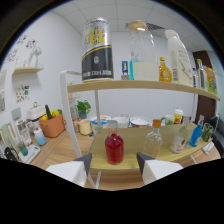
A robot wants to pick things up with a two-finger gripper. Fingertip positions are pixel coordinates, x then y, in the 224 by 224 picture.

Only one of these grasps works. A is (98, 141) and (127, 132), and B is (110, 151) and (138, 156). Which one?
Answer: A

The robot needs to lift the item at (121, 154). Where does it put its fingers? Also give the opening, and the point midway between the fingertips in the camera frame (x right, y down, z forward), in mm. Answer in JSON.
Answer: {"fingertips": [[102, 138], [124, 137]], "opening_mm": 40, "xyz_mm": [3, 47, 159]}

